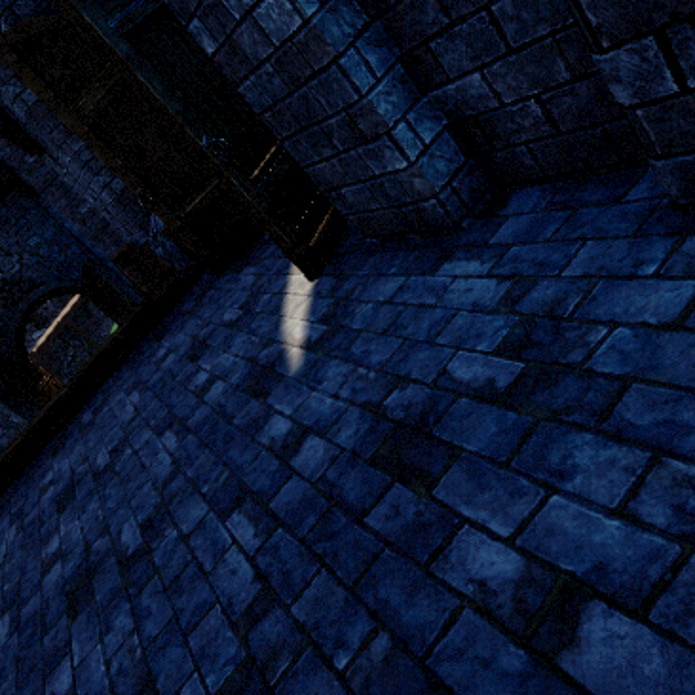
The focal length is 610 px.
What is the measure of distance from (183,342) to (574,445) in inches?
162

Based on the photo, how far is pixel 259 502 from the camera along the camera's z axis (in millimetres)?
2521

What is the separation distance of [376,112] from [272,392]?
1.45 m

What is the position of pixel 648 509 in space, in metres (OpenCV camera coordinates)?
(0.67, 0.37, 1.41)

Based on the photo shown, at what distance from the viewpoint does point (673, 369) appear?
166 centimetres

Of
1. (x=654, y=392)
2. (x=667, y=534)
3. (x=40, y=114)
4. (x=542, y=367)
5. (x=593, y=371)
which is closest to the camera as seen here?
(x=667, y=534)

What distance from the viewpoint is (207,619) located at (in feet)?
7.10

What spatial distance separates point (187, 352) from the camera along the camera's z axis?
4.94 metres

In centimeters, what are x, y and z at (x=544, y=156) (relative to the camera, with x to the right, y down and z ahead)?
(82, -79, 273)

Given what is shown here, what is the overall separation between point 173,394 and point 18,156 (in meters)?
11.7

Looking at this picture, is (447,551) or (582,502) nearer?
(582,502)

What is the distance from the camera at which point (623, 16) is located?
5.58ft

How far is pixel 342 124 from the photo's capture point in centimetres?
299

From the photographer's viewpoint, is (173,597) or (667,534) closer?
(667,534)

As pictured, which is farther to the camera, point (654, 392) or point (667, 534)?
point (654, 392)

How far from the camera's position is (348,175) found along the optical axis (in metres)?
3.35

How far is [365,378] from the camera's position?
2676 mm

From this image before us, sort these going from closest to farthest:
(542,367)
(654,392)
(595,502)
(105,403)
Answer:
(595,502) → (654,392) → (542,367) → (105,403)

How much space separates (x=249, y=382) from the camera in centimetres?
355

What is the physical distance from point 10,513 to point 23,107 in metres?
5.50

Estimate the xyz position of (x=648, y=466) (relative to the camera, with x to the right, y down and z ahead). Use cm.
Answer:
(71, 29, 149)

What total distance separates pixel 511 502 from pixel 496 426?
0.31 m

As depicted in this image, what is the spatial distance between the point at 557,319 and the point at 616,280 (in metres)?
0.21
